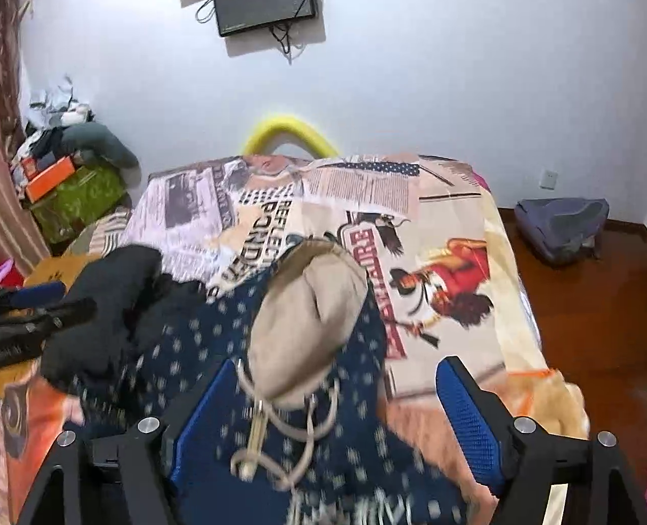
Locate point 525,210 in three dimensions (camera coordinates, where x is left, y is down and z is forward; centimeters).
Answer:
(-86.1, -23.6, 112.7)

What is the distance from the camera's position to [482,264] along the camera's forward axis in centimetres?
46.0

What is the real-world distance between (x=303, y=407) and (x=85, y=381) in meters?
0.266

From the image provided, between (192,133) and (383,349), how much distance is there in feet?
4.708

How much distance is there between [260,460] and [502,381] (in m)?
0.262

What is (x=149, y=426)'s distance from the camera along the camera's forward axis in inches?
2.62

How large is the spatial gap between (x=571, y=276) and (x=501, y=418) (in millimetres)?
1412

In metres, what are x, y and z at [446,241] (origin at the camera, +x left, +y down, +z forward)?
(-0.206, -0.037, 0.497)

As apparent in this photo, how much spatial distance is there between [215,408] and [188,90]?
151.2 cm

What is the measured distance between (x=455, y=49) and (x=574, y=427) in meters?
1.272

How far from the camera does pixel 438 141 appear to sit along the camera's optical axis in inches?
48.06

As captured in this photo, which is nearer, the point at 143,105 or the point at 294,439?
the point at 294,439

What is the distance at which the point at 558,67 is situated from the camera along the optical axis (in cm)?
84.4

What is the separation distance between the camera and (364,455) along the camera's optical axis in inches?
8.82

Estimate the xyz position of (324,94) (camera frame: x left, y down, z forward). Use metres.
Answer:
(0.001, -0.699, 1.165)

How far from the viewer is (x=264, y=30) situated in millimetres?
997

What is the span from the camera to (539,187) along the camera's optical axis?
124.4 centimetres

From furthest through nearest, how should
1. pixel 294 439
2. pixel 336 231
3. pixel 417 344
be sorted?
pixel 336 231
pixel 417 344
pixel 294 439

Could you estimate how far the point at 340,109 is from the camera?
47.35 inches

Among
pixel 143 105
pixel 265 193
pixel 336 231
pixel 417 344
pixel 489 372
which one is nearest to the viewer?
pixel 489 372

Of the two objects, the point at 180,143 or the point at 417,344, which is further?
the point at 180,143

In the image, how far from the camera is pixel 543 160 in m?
1.148
